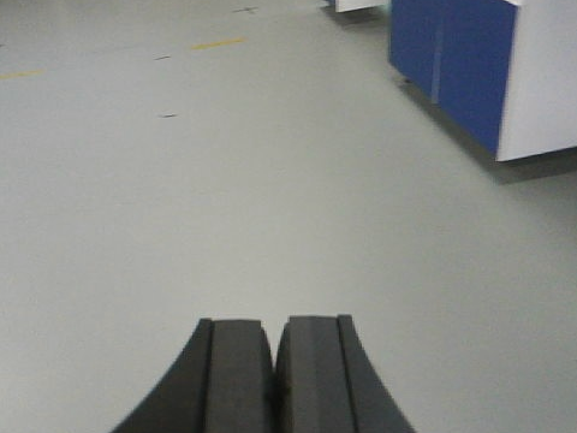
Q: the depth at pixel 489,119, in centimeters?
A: about 167.3 cm
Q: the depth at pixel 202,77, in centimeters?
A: about 248.9 cm
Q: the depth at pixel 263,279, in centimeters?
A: about 144.3 cm
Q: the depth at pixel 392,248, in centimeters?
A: about 150.8 cm
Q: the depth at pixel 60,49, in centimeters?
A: about 287.8 cm
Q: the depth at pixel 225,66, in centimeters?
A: about 257.2 cm
